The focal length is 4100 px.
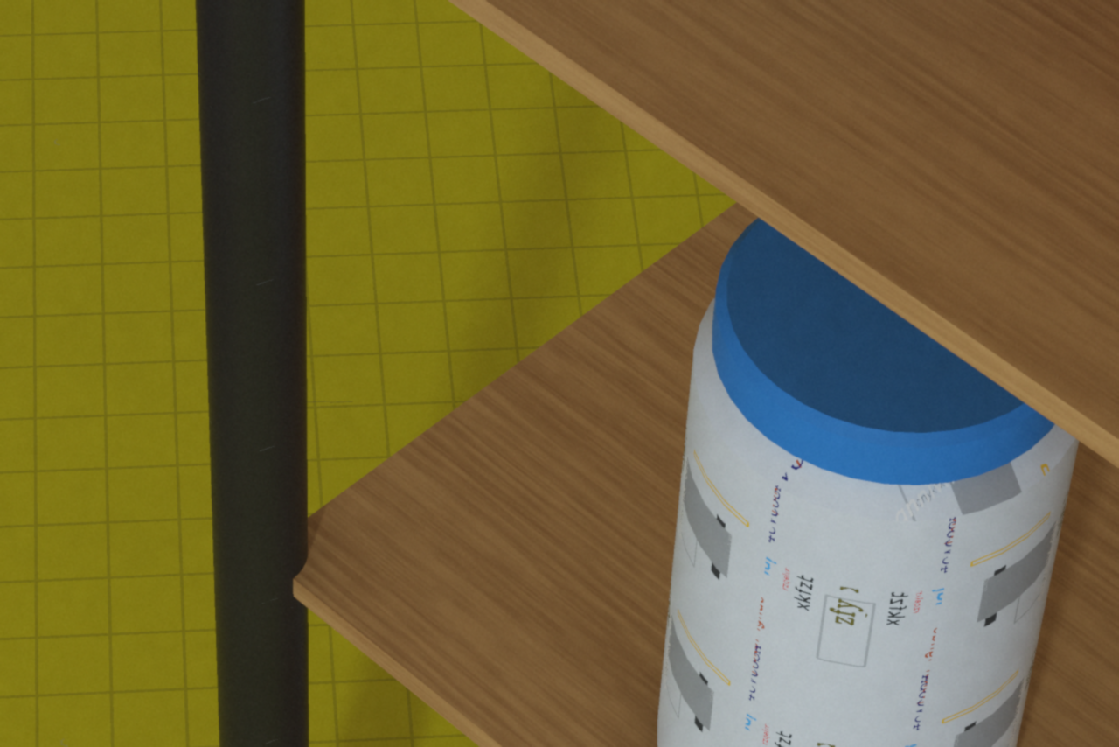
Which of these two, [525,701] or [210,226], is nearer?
[210,226]

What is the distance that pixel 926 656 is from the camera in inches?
32.51

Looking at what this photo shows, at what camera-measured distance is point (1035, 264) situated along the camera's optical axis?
0.719m

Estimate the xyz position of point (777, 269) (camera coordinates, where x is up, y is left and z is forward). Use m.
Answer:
(0.020, -0.043, 0.809)

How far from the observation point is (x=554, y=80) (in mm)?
1376

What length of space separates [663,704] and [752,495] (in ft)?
0.330

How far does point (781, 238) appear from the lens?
81.5cm

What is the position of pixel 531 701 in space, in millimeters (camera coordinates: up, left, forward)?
(-74, 6, 920)

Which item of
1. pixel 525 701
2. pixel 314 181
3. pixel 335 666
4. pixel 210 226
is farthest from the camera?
pixel 314 181

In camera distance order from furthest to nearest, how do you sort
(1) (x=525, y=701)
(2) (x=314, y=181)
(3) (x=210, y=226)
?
(2) (x=314, y=181) → (1) (x=525, y=701) → (3) (x=210, y=226)

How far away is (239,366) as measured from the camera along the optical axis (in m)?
0.884

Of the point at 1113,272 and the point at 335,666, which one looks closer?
the point at 1113,272

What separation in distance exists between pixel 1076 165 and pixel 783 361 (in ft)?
0.272

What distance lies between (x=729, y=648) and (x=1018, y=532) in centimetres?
6.9

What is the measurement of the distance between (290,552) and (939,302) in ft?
0.858

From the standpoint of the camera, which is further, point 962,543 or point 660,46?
point 962,543

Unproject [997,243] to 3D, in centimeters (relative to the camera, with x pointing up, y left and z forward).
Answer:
(2.3, -7.7, 72.2)

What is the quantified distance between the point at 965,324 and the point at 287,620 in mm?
284

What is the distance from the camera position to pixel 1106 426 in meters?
0.694

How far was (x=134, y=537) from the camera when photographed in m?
1.235

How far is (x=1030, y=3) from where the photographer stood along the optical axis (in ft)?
2.507

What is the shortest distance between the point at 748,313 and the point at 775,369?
1.5 cm

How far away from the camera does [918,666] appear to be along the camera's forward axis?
82.8cm
